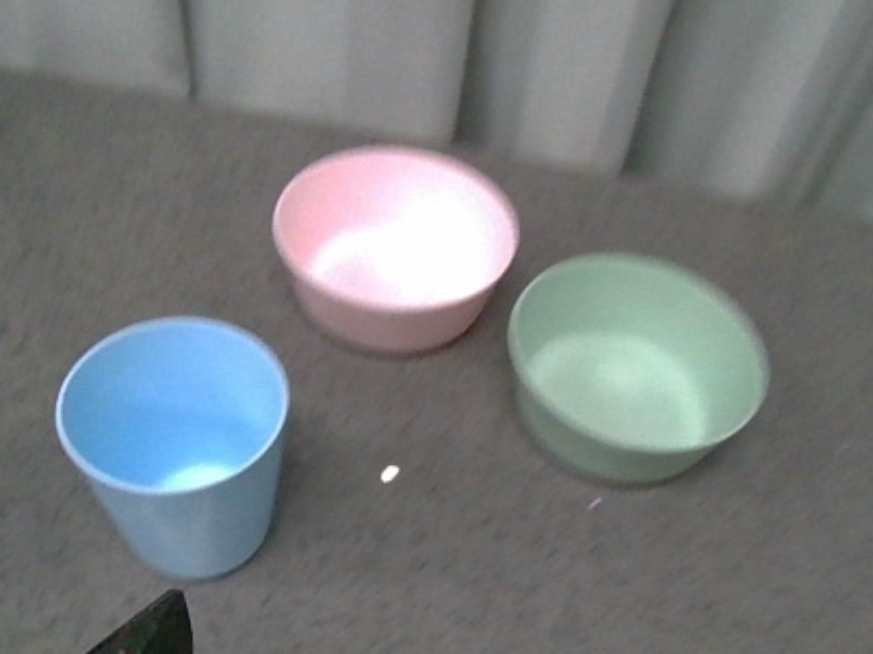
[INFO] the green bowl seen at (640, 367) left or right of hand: Right.
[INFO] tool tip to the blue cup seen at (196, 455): 32 cm.
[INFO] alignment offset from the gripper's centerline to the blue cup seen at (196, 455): Left: 13 cm, then down: 14 cm.
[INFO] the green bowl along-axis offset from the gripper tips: 36 cm.
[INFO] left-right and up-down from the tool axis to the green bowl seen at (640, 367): Right: 9 cm, then down: 15 cm.
